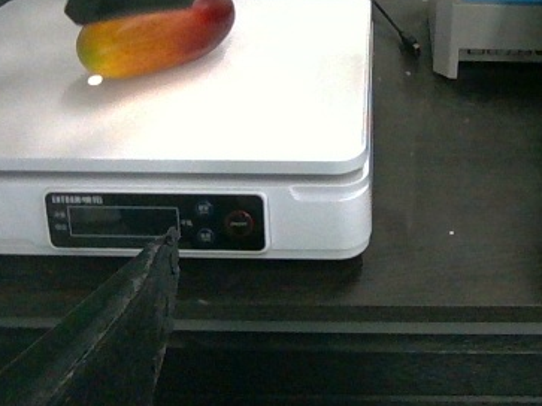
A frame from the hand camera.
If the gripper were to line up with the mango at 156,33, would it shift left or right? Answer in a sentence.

The lateral correction needed for the mango at 156,33 is to the left.

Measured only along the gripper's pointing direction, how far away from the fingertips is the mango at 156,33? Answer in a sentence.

The remaining forward travel before the fingers are even with the mango at 156,33 is 29.7 centimeters.

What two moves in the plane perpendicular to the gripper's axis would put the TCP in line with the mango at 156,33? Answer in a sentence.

Aligning the claw with the mango at 156,33 in the tool frame takes 15.2 centimeters left and 8.4 centimeters down.

